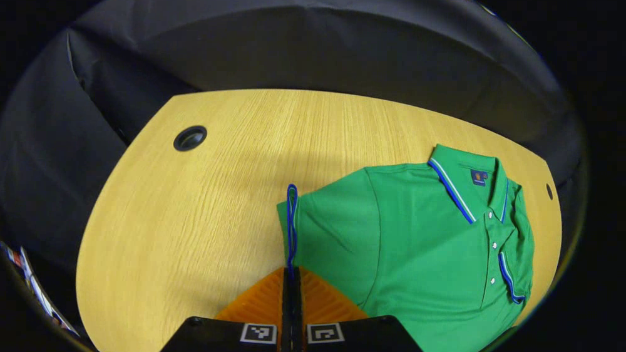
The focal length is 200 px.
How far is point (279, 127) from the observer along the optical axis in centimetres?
27.0

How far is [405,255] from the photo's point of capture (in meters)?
0.164

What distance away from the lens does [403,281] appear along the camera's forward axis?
0.484ft

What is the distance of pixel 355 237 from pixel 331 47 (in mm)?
300

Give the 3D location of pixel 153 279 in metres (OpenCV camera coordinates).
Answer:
(-0.168, 0.122, 0.133)

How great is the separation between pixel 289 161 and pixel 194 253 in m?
0.157

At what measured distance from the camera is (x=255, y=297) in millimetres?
94

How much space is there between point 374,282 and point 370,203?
0.291 feet

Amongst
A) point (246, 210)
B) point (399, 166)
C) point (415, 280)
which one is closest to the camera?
point (415, 280)

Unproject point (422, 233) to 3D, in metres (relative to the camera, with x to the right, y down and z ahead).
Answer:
(0.115, 0.065, 0.178)

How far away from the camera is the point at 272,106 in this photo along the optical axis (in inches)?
11.83

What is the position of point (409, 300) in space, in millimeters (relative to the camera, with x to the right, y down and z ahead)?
(93, 126, 135)

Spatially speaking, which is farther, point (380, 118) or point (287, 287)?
point (380, 118)

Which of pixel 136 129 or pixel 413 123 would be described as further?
pixel 136 129

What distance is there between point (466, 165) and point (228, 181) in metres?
0.333

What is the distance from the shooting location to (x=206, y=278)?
0.480ft

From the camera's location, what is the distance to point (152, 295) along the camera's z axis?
121mm

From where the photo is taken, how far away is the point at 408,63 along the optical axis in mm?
249

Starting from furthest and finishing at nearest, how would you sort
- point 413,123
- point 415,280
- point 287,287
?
point 413,123
point 415,280
point 287,287

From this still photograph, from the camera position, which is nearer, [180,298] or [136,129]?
[180,298]

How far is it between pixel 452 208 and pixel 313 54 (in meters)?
0.316

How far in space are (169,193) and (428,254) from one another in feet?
0.991

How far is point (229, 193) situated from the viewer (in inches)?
8.04
